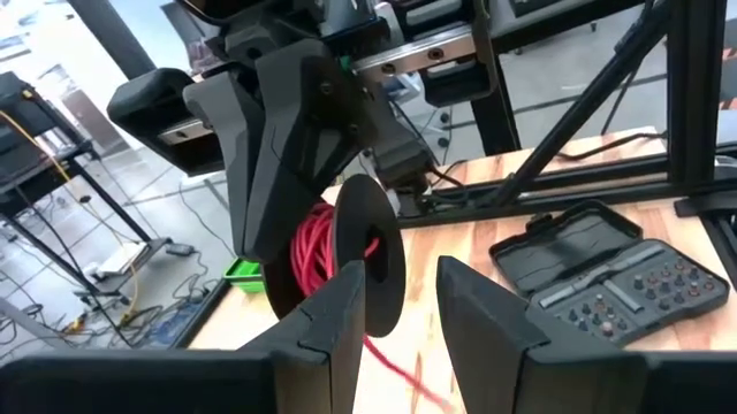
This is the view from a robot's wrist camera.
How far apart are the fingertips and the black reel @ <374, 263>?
52 mm
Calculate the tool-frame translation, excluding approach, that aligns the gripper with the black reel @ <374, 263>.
9 mm to the left, then 21 mm down
